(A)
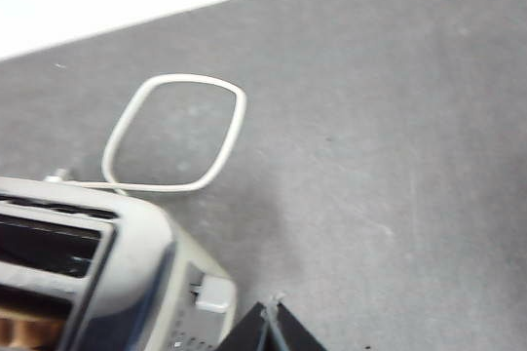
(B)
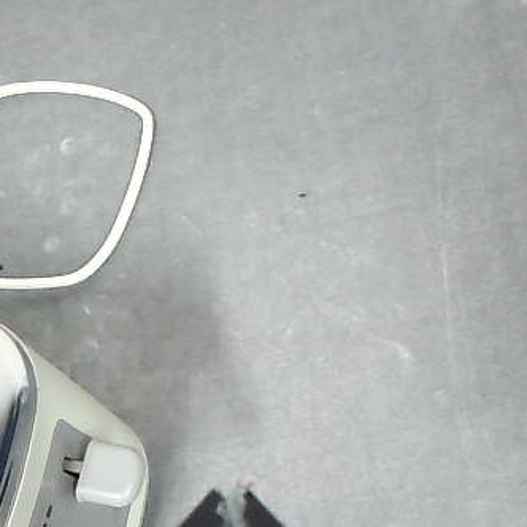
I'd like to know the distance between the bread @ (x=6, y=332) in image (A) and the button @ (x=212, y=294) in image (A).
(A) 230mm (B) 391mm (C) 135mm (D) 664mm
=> C
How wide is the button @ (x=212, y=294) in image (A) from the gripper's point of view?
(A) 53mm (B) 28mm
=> B
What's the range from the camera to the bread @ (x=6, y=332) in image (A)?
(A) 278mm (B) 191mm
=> A
